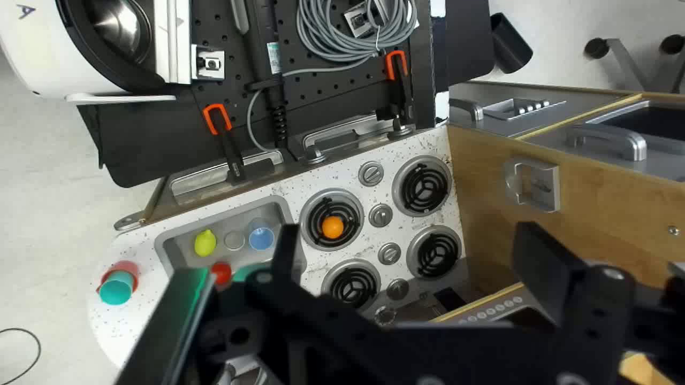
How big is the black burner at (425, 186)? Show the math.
Real size ≈ 9.8 cm
Opposite edges: (414, 211), (433, 169)
Size in the image = √((433 − 414)² + (211 − 169)²) = 46 px
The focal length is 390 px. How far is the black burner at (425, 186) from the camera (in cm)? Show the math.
Depth = focal length × real size ÷ size in the image = 390 × 9.8 ÷ 46 = 83.1 cm
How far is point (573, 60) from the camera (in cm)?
149.9
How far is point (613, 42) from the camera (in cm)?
145.4
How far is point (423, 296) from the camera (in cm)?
91.0
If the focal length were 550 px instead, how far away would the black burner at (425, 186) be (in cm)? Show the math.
Depth = focal length × real size ÷ size in the image = 550 × 9.8 ÷ 46 = 117.2 cm
